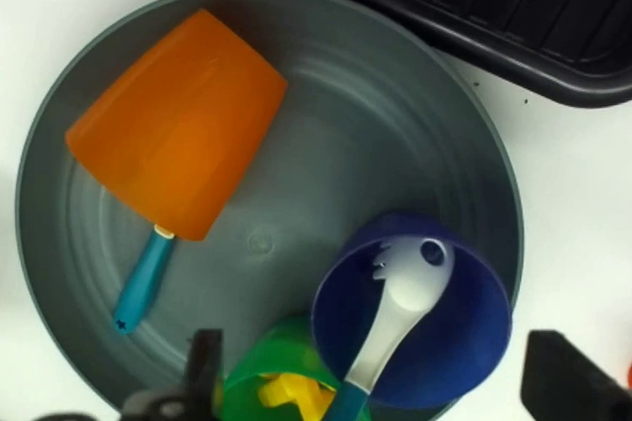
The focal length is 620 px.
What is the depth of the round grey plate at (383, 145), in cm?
30.9
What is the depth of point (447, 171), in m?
0.30
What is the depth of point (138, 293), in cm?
35.3
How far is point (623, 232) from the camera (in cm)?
30.0
